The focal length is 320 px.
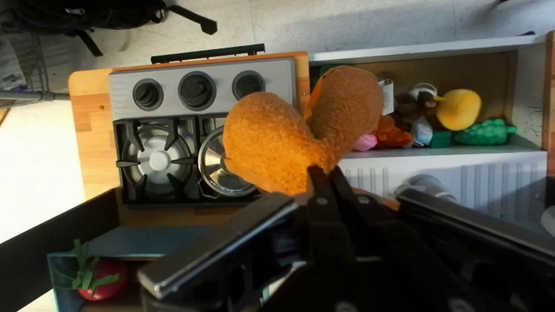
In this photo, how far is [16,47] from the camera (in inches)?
41.94

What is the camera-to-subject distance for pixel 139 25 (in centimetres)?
104.8

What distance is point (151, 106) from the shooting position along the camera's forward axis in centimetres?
49.3

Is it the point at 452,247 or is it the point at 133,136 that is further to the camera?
the point at 133,136

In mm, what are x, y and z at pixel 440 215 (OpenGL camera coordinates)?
(57, -21, -110)

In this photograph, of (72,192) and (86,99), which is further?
(72,192)

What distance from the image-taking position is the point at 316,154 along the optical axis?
0.16m

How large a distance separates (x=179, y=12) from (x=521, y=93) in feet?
3.28

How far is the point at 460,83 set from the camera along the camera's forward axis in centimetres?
51.0

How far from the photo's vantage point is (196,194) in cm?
49.9

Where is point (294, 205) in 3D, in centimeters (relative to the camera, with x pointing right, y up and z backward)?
(0.7, -1.8, -11.8)

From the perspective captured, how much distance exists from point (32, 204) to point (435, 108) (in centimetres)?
146.1

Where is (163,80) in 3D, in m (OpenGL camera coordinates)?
(-0.174, 0.116, -0.489)

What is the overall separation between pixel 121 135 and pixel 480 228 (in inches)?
20.17

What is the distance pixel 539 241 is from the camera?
9.2cm

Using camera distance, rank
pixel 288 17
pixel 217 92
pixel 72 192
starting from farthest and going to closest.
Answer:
pixel 72 192 → pixel 288 17 → pixel 217 92

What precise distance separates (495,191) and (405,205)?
0.42 m

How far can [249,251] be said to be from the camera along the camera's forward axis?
10.2 cm

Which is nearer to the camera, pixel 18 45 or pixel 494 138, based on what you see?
pixel 494 138

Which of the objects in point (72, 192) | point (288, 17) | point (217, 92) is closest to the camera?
point (217, 92)

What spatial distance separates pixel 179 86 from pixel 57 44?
3.247 feet

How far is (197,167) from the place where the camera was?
0.49m

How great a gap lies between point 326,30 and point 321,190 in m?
0.99
